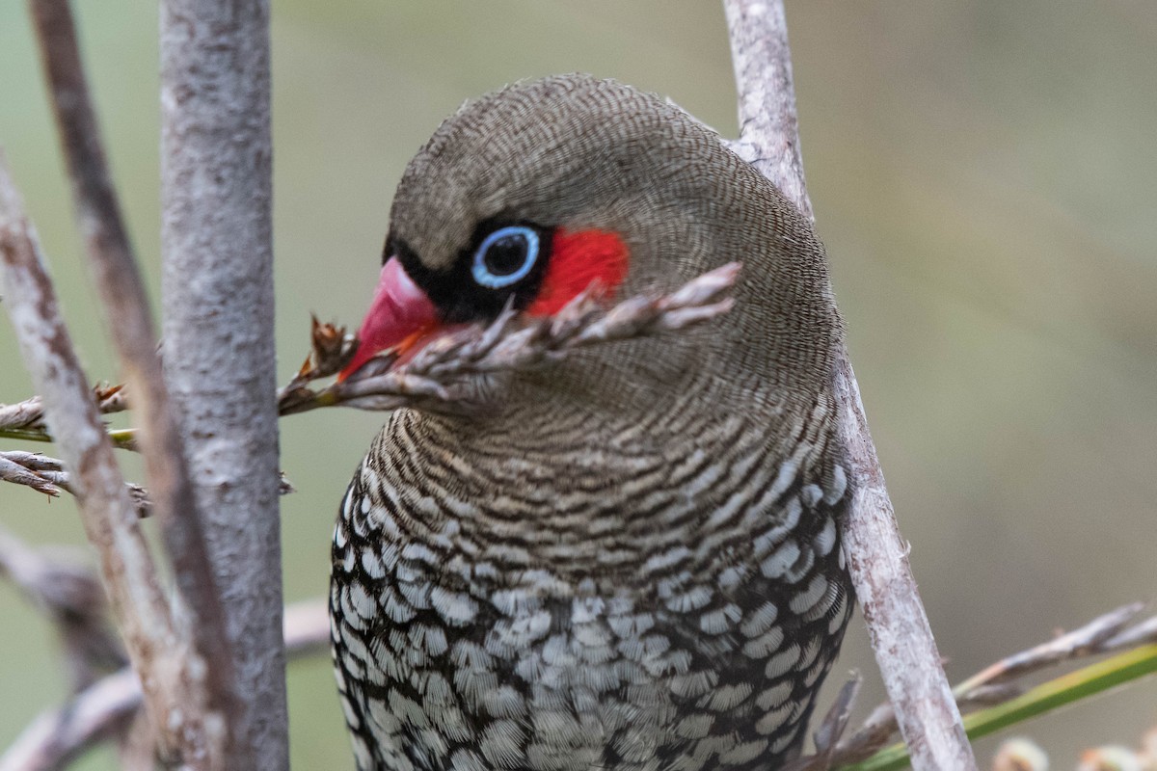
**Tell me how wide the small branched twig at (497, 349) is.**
Roughly 0.004 m.

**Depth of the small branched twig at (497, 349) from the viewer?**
0.094 m.

